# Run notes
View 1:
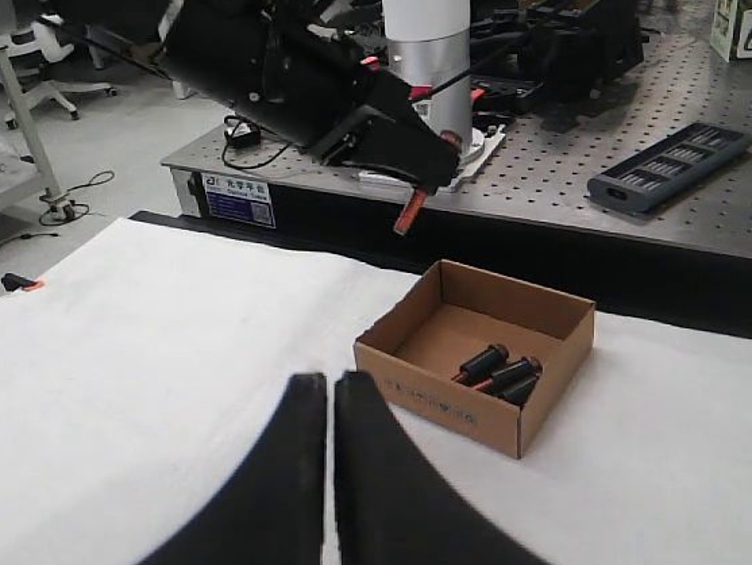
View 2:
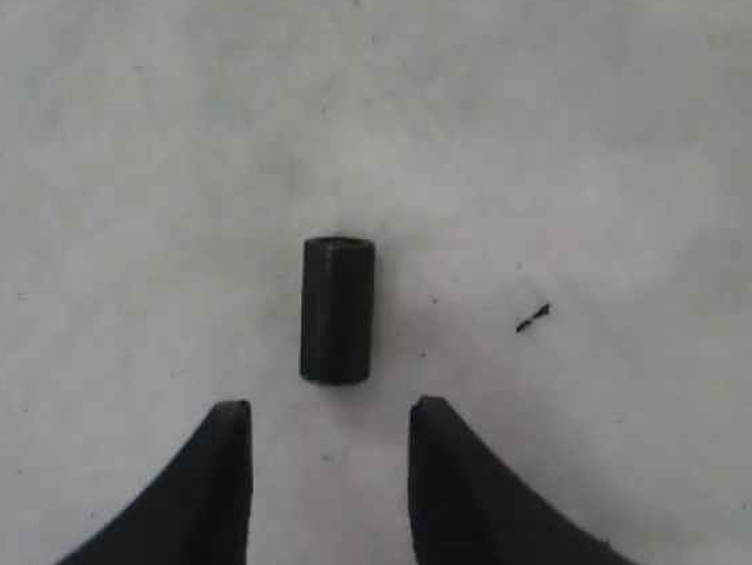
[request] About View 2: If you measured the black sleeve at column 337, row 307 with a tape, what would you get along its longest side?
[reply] 0.037 meters.
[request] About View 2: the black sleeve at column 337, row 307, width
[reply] About 0.018 meters across.
